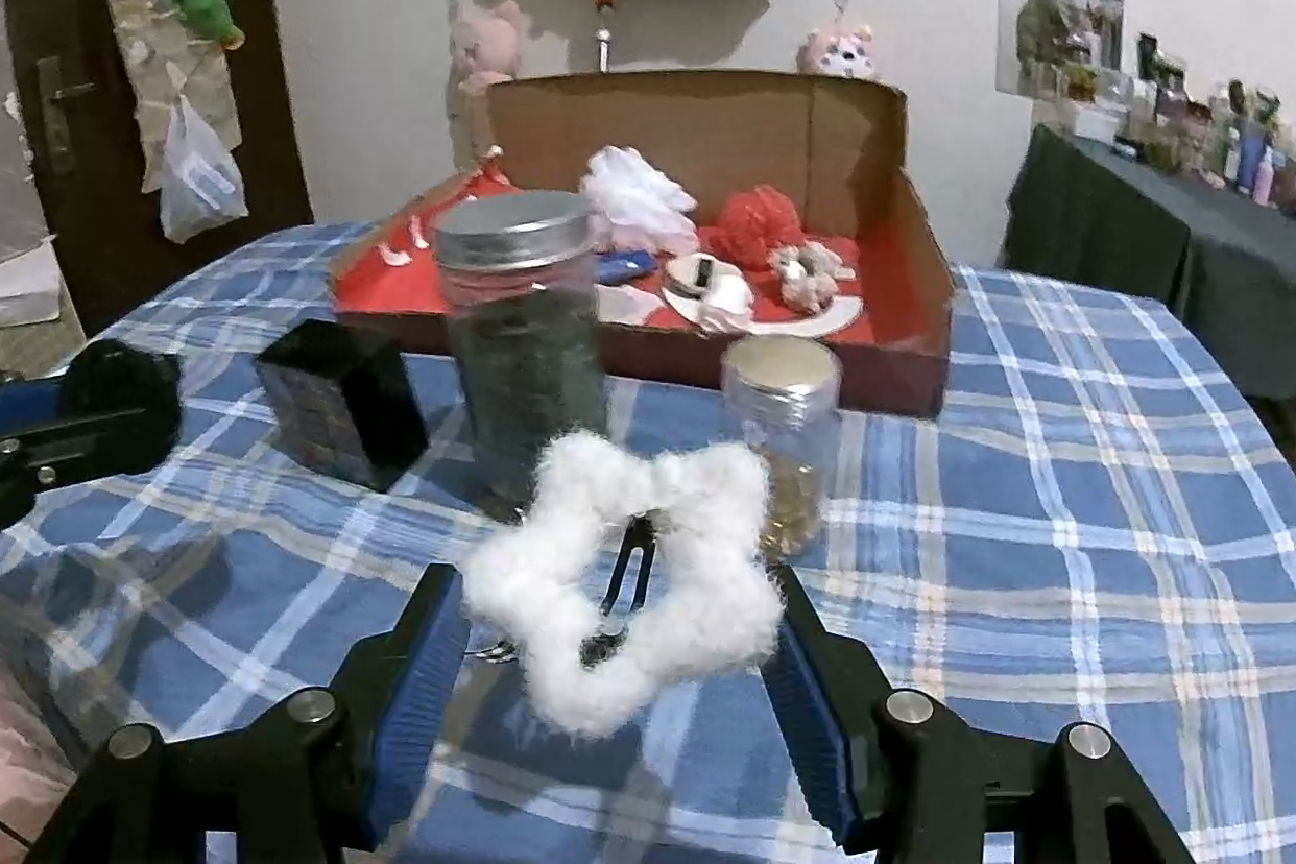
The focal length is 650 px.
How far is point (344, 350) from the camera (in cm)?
27.1
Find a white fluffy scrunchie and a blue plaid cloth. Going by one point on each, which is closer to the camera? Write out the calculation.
White fluffy scrunchie: at (705, 500), depth ≈ 11.8 cm
Blue plaid cloth: at (1100, 543), depth ≈ 21.5 cm
Comparison: 11.8 < 21.5
Closer: white fluffy scrunchie
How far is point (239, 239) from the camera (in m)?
1.435
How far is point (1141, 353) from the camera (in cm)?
33.4
